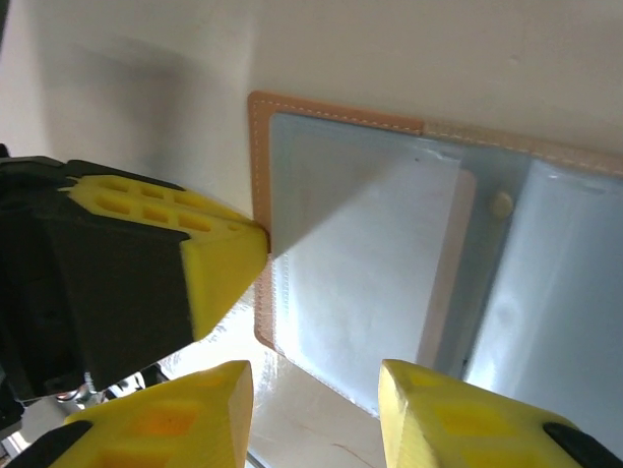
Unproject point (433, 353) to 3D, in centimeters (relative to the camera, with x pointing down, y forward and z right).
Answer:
(3.5, 11.6, 3.6)

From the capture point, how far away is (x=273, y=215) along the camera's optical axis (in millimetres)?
144

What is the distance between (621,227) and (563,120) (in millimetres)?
24

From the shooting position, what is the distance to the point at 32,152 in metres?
0.284

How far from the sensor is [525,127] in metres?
0.086

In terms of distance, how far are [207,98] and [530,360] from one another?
0.430ft

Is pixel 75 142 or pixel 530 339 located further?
pixel 75 142

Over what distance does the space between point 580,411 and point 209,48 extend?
0.150 m

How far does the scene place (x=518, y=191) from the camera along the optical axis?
3.46 inches

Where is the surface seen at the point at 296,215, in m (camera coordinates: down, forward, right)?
(-0.006, 0.137, -0.005)

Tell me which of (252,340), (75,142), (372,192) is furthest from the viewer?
(75,142)

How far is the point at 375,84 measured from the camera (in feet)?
0.341

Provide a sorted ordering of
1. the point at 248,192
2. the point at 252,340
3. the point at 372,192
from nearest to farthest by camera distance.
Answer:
the point at 372,192 → the point at 248,192 → the point at 252,340

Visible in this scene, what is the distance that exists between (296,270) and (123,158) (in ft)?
0.386

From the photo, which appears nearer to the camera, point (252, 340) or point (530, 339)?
point (530, 339)

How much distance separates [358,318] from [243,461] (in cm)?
6.2

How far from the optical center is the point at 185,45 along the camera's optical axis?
143mm

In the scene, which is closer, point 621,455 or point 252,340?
point 621,455

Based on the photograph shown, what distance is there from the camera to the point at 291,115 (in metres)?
0.124

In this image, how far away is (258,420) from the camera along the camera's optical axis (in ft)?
0.711

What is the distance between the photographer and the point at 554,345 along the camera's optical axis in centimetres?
9.1

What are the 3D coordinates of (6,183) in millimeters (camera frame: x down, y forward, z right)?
(-14, 114, -88)
